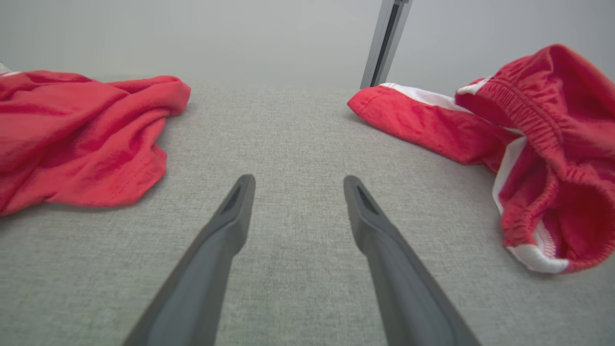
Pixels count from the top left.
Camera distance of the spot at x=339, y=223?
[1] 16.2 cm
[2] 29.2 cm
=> [1]
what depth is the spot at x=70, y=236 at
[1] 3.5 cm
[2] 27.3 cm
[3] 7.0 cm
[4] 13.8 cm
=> [4]
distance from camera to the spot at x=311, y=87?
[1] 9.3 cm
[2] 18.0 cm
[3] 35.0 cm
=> [3]
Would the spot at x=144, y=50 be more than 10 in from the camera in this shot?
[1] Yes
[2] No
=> [1]
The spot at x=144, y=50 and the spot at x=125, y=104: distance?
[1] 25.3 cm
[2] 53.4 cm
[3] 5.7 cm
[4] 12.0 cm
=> [2]
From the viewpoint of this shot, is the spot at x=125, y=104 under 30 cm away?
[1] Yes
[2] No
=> [1]
